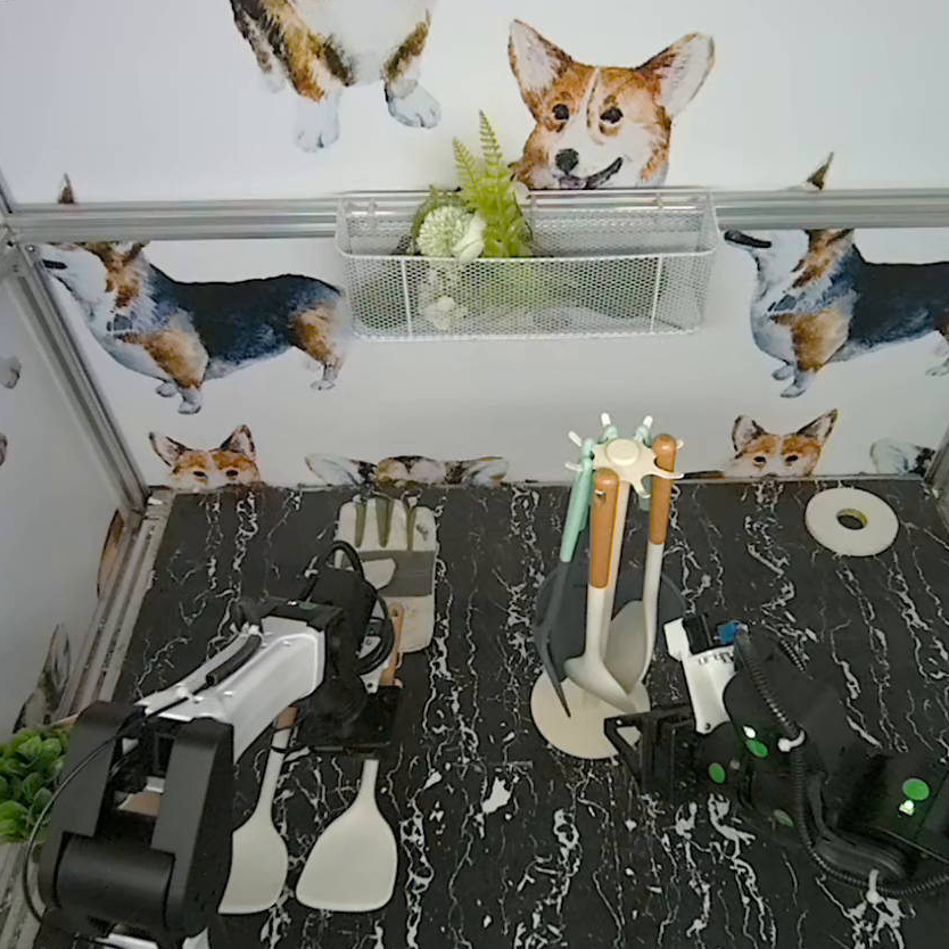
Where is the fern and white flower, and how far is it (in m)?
(484, 217), 0.831 m
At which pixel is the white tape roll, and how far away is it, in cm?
(879, 533), 118.2 cm
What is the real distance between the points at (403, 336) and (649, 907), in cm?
65.0
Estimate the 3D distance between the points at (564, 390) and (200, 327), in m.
0.470
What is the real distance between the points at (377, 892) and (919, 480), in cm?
96.4
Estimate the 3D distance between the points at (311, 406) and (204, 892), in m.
0.769
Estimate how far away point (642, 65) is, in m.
0.854
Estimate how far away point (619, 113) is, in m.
0.885
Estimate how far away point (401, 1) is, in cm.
80.1
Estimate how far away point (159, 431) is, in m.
1.189
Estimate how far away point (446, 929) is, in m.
0.845
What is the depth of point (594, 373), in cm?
113.6
